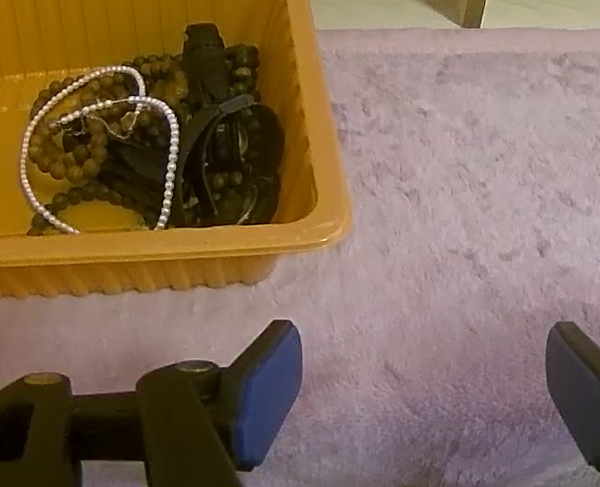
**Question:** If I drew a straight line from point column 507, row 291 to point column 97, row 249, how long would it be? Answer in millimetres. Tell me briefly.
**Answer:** They're about 172 mm apart.

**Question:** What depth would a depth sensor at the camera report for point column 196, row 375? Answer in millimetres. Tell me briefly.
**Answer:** Point column 196, row 375 sits about 102 mm away.

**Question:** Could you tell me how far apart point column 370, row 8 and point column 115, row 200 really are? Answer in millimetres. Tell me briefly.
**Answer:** Looks like 219 mm.

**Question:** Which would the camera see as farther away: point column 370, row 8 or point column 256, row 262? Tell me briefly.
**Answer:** Point column 370, row 8 is deeper.

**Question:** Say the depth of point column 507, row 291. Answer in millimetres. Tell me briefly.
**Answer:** Around 291 mm.

